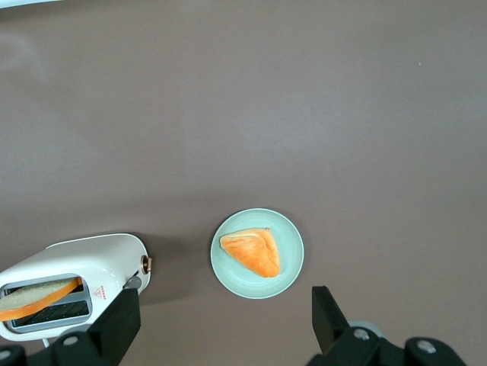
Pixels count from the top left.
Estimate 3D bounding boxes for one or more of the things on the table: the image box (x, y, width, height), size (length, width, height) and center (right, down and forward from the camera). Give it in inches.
- light green plate: [211, 208, 93, 91]; [7.8, 7.6, 0.7]; [1.2, 6.0, 25.2] in

